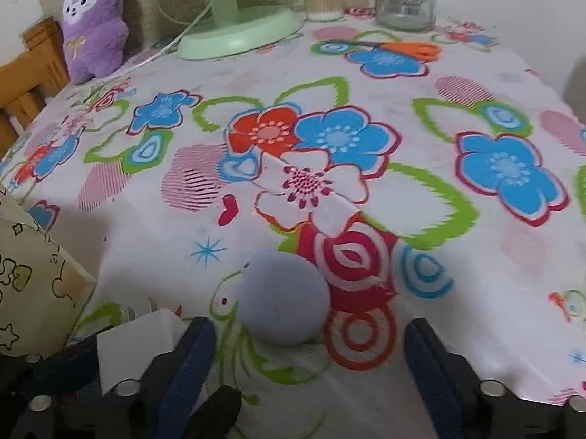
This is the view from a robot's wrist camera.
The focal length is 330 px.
| viewer distance to the purple plush | 32.7 centimetres |
| grip width for the grey-blue ball | 3.8 centimetres |
| distance camera to the grey-blue ball | 13.2 centimetres |
